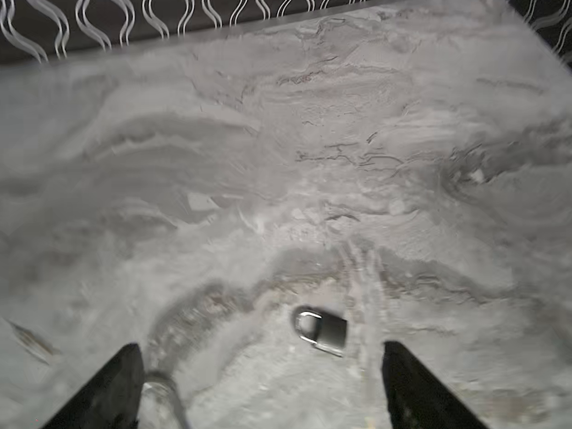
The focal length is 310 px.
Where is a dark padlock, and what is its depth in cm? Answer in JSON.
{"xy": [326, 338], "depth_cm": 29.8}
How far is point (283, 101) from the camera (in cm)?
41.4
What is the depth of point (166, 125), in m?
0.375
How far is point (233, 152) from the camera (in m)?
0.373
